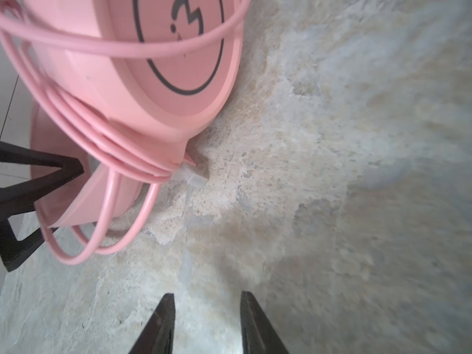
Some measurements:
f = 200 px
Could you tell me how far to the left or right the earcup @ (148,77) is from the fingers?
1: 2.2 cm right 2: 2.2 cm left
2
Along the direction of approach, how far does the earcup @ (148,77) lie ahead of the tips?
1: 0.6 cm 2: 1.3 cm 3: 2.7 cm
3
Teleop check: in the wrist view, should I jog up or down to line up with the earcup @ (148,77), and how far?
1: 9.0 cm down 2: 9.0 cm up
2
